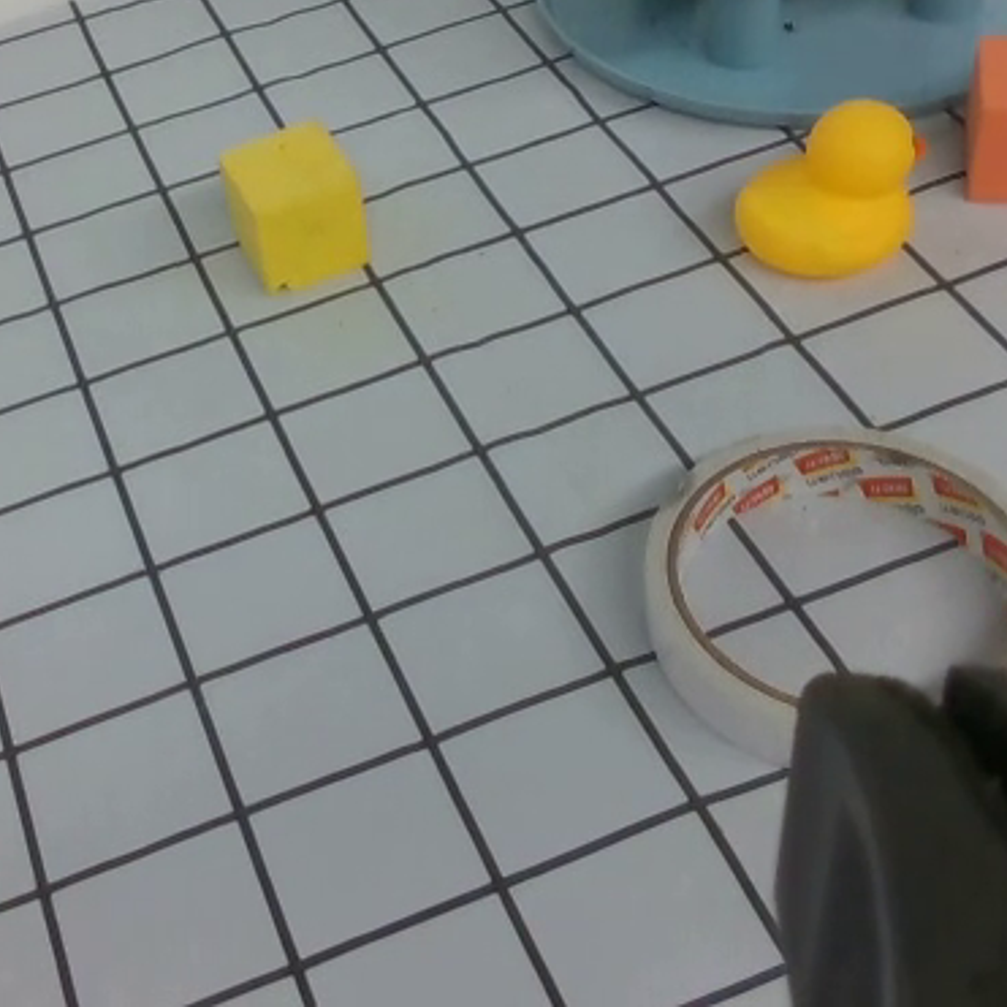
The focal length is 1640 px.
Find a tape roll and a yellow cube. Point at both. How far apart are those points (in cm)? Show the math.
Tape roll: pixel (837, 465), depth ~ 41.7 cm
Yellow cube: pixel (294, 191), depth ~ 49.3 cm
Offset in the image plane ~ 15.7 cm
Depth offset = 49.3 - 41.7 = 7.6 cm
Total distance = sqrt(offset in the image plane**2 + depth offset**2) = sqrt(15.7**2 + 7.6**2) = 17.4 cm
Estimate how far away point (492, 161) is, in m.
0.547
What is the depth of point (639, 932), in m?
0.351
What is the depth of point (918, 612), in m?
0.397
